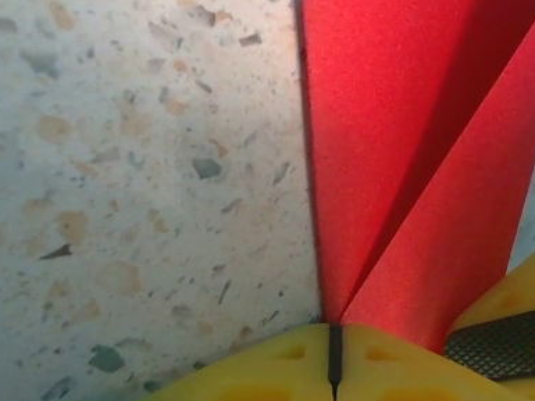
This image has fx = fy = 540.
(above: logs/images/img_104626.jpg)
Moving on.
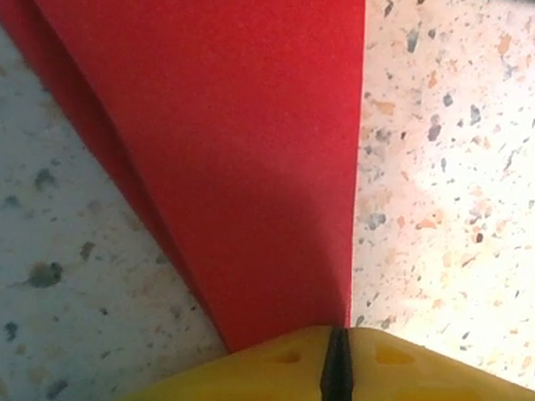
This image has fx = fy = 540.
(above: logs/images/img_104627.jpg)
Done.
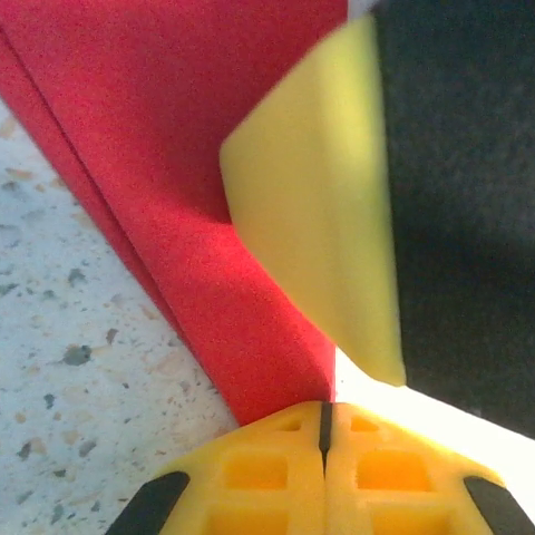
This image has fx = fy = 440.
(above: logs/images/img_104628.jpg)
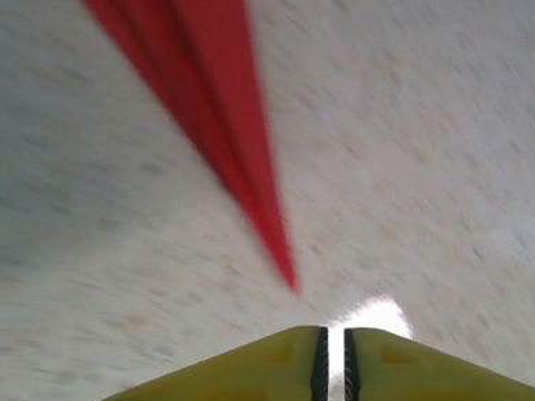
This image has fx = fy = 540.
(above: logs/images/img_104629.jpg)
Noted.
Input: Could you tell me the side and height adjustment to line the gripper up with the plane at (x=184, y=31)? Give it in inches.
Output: 2.1 inches to the left, 1.0 inches up
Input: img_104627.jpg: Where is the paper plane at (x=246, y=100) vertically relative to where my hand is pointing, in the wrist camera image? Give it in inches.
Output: 1.8 inches up
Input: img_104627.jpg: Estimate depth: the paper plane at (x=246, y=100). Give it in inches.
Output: 2.9 inches
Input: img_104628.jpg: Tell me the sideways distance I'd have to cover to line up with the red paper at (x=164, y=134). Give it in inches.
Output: 0.9 inches to the left
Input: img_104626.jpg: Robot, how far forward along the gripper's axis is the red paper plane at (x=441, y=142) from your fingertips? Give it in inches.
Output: 1.0 inches
